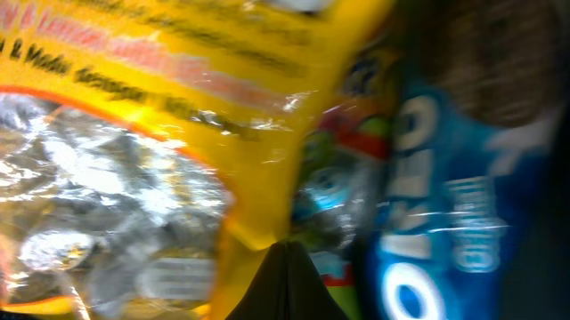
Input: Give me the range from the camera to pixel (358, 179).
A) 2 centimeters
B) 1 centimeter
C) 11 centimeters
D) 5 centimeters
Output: C) 11 centimeters
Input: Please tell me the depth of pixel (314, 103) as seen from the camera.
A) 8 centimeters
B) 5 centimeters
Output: A) 8 centimeters
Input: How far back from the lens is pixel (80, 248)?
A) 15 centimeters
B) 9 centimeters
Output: B) 9 centimeters
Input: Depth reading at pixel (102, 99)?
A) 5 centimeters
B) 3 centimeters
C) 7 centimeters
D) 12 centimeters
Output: C) 7 centimeters
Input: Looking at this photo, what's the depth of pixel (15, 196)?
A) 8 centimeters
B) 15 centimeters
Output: A) 8 centimeters
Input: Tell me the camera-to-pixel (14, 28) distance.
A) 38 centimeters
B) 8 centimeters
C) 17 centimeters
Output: B) 8 centimeters
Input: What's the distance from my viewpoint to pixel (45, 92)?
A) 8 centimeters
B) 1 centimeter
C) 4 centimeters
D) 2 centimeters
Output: A) 8 centimeters
